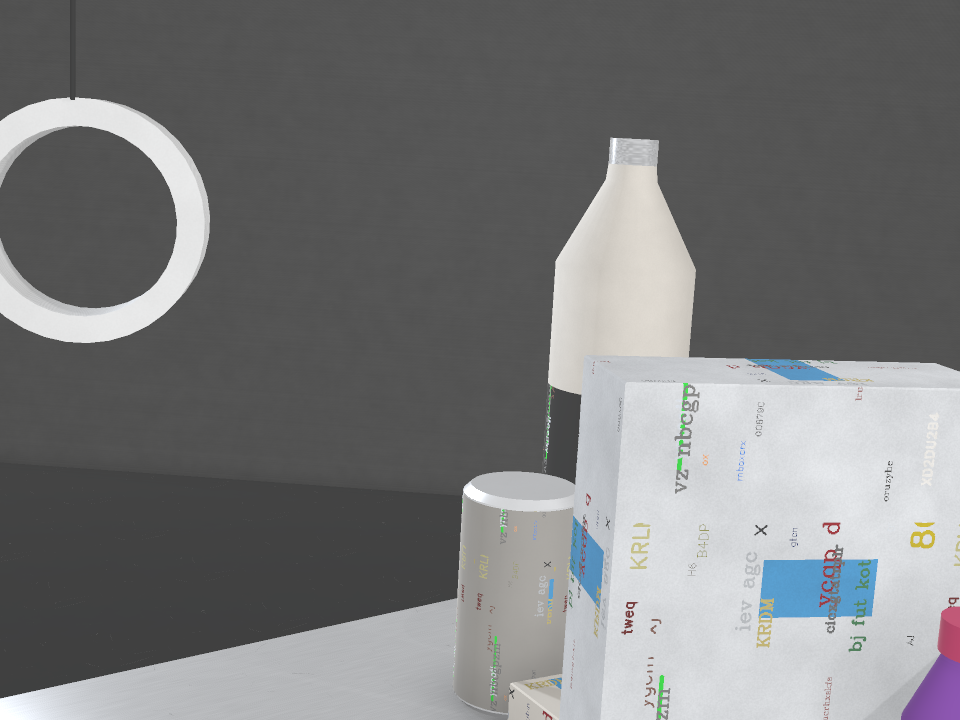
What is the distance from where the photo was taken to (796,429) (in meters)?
0.512

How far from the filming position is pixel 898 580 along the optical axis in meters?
0.532

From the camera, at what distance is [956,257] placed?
3.571 meters

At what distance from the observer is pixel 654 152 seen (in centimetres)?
80.0

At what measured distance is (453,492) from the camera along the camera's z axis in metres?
3.785

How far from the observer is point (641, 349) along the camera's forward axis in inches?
30.97

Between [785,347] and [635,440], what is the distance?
324.5 centimetres

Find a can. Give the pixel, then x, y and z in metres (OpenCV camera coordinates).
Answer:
(511, 585), at (0.017, 0.118, 0.685)

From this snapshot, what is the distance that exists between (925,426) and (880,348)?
3244 mm

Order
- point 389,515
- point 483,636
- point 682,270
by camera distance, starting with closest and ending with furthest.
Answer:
point 483,636
point 682,270
point 389,515

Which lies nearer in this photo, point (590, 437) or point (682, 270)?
point (590, 437)

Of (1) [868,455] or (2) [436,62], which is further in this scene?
(2) [436,62]

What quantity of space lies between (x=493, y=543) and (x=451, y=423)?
306.9 cm

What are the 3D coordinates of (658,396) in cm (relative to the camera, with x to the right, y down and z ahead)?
(6.8, 1.4, 49.9)

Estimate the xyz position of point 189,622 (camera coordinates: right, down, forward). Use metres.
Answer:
(-0.606, 0.548, 2.720)

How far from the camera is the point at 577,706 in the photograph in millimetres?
553

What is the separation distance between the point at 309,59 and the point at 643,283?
2991 millimetres

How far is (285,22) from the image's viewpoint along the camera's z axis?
3.597 m
